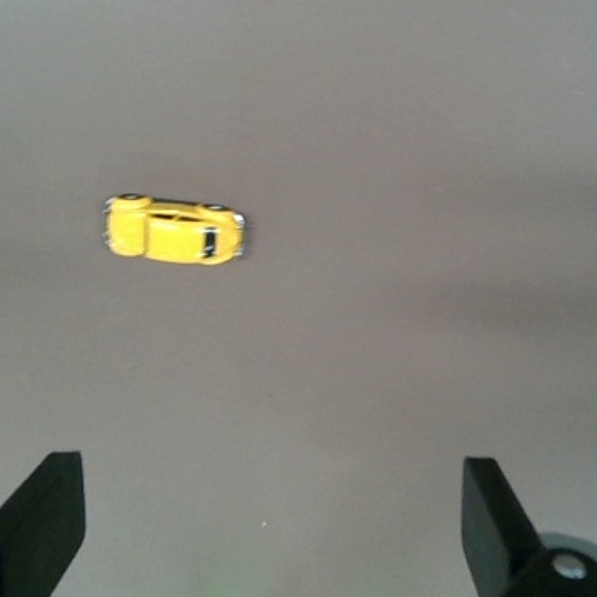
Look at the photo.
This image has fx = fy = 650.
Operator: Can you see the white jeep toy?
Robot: Nope.
